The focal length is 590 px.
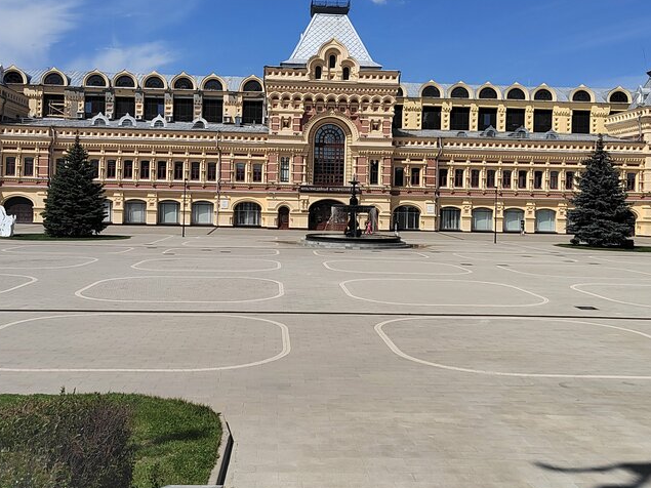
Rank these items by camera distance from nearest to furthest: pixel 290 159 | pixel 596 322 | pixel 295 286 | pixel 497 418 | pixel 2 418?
pixel 2 418 → pixel 497 418 → pixel 596 322 → pixel 295 286 → pixel 290 159

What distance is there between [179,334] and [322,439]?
6.59m

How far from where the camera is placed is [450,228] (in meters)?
61.0

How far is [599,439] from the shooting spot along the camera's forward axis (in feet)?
27.6

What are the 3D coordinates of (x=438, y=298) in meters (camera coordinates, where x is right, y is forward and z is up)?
(3.69, 19.71, -1.76)

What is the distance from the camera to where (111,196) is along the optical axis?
57.1 meters

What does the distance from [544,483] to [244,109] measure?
64398 mm

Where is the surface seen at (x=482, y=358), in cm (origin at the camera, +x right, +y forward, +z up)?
(321, 1244, -231)

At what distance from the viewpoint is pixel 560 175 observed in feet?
199

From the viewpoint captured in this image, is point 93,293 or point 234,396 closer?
point 234,396

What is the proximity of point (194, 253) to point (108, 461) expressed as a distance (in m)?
27.2

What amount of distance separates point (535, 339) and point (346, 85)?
150ft

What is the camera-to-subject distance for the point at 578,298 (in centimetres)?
2052

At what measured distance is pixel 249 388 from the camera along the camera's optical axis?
33.1 ft

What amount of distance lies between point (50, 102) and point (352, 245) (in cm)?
4385

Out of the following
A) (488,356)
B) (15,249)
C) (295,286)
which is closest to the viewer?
(488,356)

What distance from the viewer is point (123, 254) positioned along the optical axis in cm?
3130

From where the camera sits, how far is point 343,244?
39.8 metres

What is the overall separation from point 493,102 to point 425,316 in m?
55.2

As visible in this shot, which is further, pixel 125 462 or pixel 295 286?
pixel 295 286

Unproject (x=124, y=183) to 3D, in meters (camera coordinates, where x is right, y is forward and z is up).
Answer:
(-19.73, 57.14, 6.02)

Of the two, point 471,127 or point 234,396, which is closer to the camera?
point 234,396

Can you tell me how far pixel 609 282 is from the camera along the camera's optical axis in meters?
25.2
